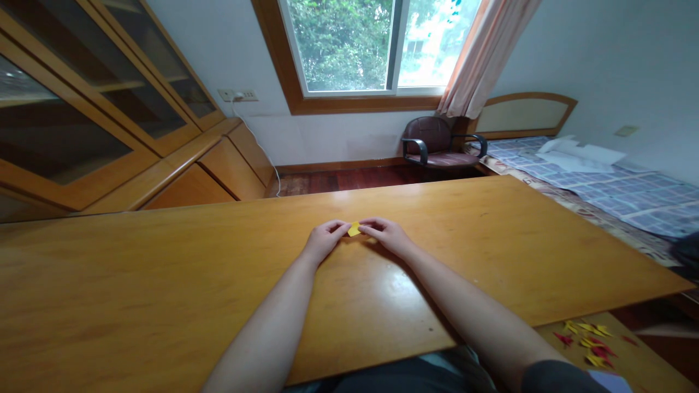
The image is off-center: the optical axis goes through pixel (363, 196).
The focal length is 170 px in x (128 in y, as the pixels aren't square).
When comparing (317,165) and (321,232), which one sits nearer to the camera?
(321,232)

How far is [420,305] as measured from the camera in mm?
325

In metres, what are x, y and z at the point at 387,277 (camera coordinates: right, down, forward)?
(0.051, 0.226, 0.359)

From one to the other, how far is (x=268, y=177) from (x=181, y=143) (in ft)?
2.496

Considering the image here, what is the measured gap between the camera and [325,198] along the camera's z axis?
0.573 meters

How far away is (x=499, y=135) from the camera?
1.636 metres

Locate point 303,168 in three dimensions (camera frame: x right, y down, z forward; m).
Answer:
(-0.651, -0.402, 1.855)

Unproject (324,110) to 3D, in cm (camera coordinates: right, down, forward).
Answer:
(-33.1, -95.9, 143.7)

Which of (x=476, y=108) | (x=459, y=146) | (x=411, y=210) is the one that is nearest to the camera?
(x=411, y=210)

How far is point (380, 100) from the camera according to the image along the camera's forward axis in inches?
56.18

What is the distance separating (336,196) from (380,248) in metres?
0.269

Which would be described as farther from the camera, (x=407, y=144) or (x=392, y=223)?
(x=407, y=144)

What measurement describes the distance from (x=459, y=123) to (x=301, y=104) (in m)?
1.398

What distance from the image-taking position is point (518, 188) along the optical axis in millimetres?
599

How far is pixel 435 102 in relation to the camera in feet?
4.905

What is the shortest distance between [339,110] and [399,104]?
0.521 metres

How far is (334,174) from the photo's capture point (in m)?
1.899

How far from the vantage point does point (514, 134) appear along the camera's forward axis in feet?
5.494

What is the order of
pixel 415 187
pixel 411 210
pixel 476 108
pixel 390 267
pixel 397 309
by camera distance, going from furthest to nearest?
pixel 476 108
pixel 415 187
pixel 411 210
pixel 390 267
pixel 397 309

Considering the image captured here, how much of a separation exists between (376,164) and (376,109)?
706 millimetres

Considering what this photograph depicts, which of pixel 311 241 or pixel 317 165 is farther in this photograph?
pixel 317 165

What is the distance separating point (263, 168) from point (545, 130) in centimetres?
280.2

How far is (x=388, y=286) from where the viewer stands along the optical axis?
0.345 meters
